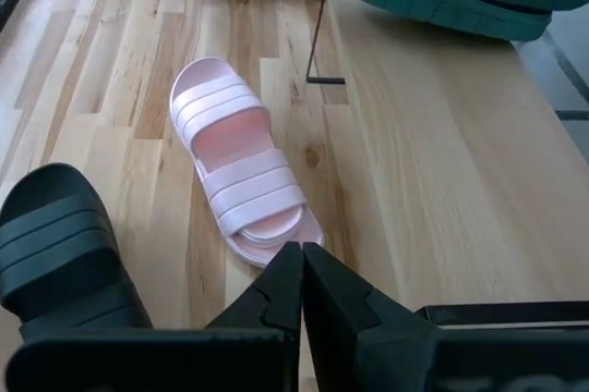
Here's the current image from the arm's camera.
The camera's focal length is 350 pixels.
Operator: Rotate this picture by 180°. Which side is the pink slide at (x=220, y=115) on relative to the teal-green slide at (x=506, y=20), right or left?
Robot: right
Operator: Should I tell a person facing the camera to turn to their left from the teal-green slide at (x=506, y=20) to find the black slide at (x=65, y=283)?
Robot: no
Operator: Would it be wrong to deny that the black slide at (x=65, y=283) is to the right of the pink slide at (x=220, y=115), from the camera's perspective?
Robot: no
